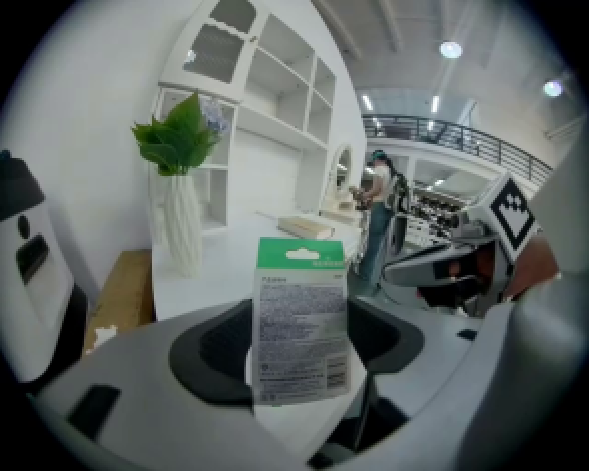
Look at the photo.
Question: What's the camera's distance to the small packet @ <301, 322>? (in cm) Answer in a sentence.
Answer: It's 6.4 cm away.

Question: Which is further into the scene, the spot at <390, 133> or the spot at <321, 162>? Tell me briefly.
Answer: The spot at <390, 133>, I'd say.

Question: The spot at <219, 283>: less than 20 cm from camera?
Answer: no

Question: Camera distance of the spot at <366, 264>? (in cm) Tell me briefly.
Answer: Roughly 153.0 cm from the viewpoint.

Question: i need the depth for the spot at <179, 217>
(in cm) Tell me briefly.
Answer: 21.5 cm or so.

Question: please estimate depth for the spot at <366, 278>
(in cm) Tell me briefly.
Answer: 159.5 cm, roughly.

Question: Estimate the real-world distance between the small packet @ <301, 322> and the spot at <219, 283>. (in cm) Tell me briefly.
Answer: 26.4 cm or so.

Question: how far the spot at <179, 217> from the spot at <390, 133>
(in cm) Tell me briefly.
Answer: approx 509.9 cm

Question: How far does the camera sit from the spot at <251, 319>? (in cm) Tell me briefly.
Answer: Roughly 6.2 cm from the viewpoint.

